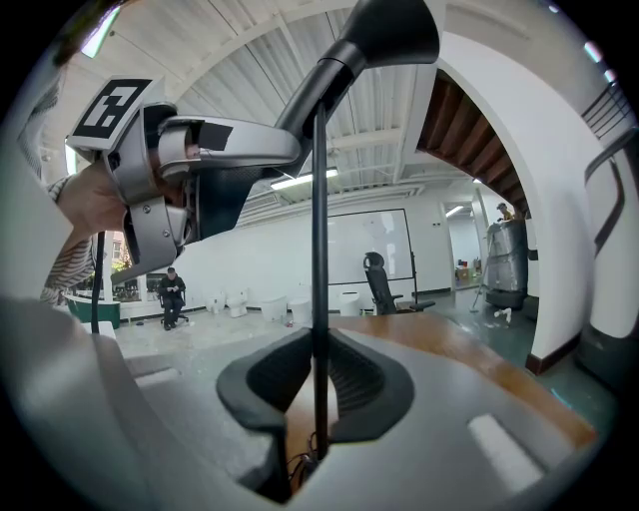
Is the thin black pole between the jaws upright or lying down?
Upright
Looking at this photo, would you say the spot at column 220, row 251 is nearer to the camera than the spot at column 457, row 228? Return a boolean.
False
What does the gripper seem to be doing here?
It seems to be reaching around or gripping the thin black pole of a lamp-like object.
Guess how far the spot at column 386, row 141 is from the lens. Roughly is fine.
1.8 meters.
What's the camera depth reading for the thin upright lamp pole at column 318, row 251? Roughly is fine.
0.1 meters.
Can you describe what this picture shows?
A fisheye view of a bright, white-walled room shows black gripper jaws around a thin black pole, a hand with a metal device at the left, and a seated person, an office chair and a whiteboard in the background.
